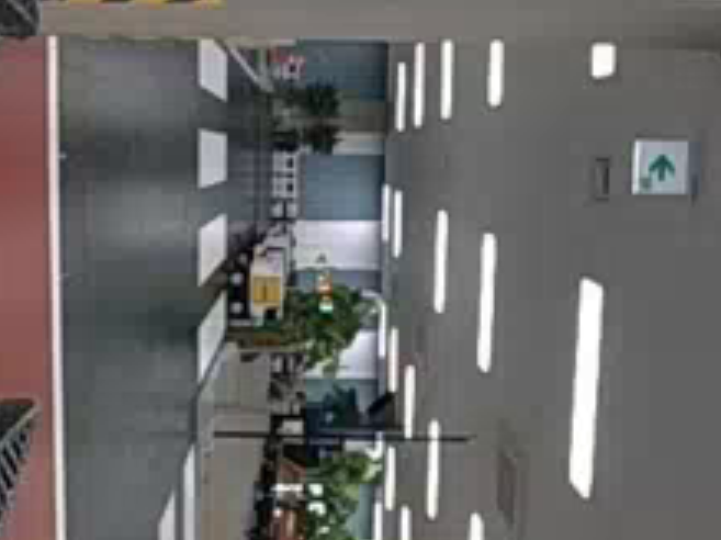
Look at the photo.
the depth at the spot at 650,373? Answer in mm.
3531

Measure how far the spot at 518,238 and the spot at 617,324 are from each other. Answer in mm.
1878

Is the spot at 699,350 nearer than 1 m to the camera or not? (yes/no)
No.

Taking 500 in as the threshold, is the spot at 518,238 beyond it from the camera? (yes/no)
No.

